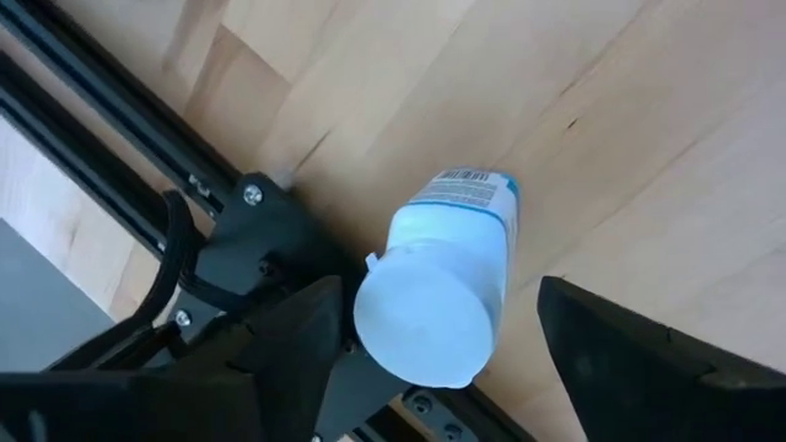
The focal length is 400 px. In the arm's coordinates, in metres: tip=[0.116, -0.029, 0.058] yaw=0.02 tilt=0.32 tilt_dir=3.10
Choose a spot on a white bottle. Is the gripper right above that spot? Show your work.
White bottle: at (430, 300)
Spot straight below the gripper: (433, 294)
Gap right in the image ~ 0.001 m
Gap up in the image ~ 0.003 m
Image right, in the arm's axes = (cos(yaw), sin(yaw)) = (cos(0.02), sin(0.02)) = (1.000, 0.020)
Image up, in the arm's axes = (-sin(yaw), cos(yaw)) = (-0.020, 1.000)
Move = gap right * image right + gap up * image up = 0.001 * (1.000, 0.020) + 0.003 * (-0.020, 1.000) = (0.001, 0.003) m
Goal = tip + move = (0.116, -0.029) + (0.001, 0.003) = (0.117, -0.026) m
Length of the move = sqrt(0.001**2 + 0.003**2) = 0.003 m
Lined up (within 0.02 m)? 0.003 < 0.02, so yes
